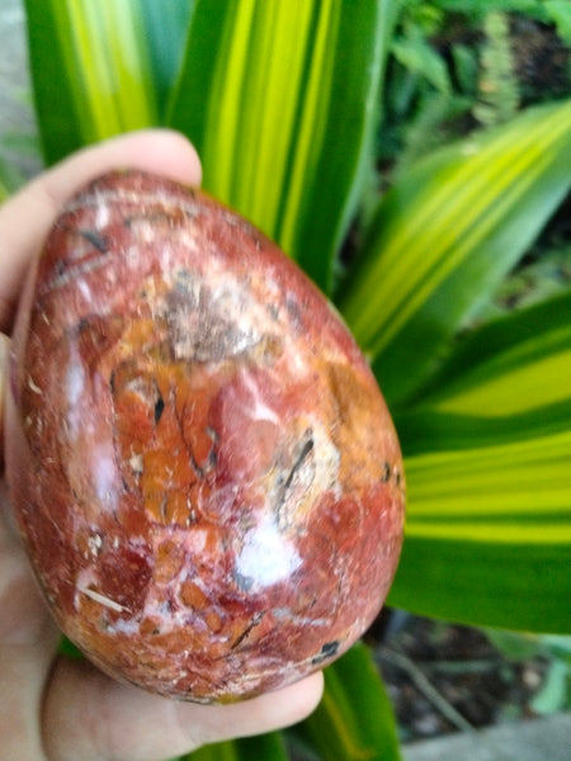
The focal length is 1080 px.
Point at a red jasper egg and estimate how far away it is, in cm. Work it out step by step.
Pixel: (197, 449)
Opposite edges: (117, 171), (269, 689)
Size in pixels = sqrt((269 - 117)^2 + (689 - 171)^2) = 540 px
Actual size: about 8.3 cm
Distance = focal length * actual size / size in pixels = 1080 * 8.3 / 540 = 16.6 cm
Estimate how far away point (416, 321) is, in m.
0.23
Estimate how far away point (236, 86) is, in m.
0.21
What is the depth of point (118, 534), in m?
0.16
